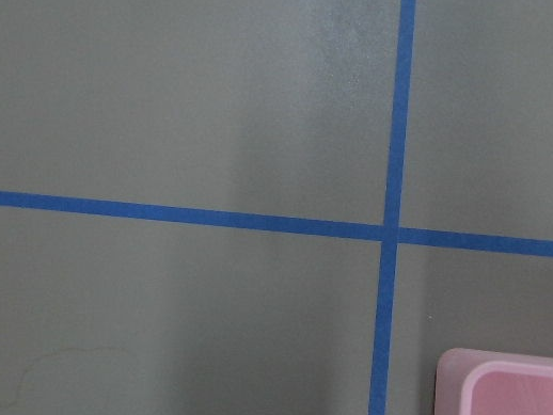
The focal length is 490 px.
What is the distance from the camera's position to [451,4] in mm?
325

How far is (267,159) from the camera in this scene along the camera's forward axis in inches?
12.95

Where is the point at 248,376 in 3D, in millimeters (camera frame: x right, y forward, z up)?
(-18, 314, -105)

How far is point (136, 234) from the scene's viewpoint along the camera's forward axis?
0.334 metres

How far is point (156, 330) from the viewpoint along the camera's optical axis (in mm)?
325

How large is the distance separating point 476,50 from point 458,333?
0.602 ft

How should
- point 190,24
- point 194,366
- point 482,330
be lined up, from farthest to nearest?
point 190,24
point 194,366
point 482,330

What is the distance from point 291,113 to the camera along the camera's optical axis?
33.0cm

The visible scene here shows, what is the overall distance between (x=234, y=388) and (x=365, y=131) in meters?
0.184

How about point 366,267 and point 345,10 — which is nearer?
point 366,267

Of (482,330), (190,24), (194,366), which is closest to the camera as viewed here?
(482,330)

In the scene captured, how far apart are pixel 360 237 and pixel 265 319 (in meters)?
0.080

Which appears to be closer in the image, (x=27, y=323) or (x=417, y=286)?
(x=417, y=286)

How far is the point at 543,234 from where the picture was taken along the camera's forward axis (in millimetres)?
300

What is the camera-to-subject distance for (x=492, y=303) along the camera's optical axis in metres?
0.299

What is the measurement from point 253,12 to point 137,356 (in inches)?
9.62

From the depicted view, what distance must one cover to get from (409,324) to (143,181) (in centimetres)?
19.7

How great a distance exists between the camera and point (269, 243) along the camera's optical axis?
0.322 metres

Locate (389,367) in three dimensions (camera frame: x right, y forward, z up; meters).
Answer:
(0.069, 0.303, -0.098)

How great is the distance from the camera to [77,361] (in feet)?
1.080

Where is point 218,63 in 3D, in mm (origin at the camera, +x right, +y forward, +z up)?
(-40, 342, 100)
